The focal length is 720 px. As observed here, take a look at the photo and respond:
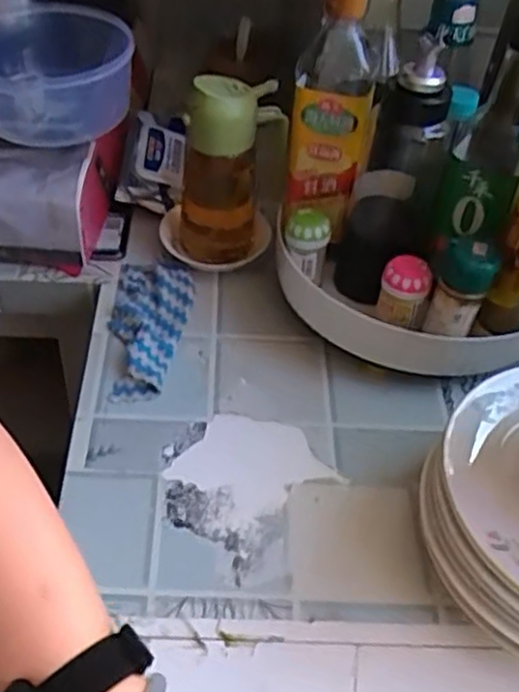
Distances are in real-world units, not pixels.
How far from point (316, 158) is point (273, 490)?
27.8 centimetres

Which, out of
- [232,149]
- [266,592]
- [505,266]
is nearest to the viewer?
[266,592]

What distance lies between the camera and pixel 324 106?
588mm

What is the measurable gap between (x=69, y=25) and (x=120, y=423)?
427 millimetres

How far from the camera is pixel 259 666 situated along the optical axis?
1.503 feet

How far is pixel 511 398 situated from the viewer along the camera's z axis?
0.516 metres

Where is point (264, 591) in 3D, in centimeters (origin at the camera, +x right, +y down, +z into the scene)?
(0.3, 17.0, 49.3)

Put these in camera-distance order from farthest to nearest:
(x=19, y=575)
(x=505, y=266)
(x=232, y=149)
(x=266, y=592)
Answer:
(x=232, y=149)
(x=505, y=266)
(x=266, y=592)
(x=19, y=575)

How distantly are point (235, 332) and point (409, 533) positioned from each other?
23.4 cm

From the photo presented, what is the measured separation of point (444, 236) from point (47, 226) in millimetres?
349

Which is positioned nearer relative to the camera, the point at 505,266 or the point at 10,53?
the point at 505,266

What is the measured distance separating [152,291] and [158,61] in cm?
43.2

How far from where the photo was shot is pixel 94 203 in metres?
0.718

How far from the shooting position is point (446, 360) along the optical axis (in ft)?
1.929

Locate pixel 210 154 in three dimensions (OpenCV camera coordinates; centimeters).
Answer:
(-4.4, -16.8, 63.3)

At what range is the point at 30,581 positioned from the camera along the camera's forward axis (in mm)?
296

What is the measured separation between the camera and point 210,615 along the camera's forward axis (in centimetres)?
47.8

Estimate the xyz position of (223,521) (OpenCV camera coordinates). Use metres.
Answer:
(-0.027, 0.130, 0.527)

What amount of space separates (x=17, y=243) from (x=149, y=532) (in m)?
0.307

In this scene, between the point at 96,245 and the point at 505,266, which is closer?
the point at 505,266

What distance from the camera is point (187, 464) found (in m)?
0.556

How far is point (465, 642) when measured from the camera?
1.576 ft

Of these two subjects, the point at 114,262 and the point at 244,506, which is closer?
the point at 244,506
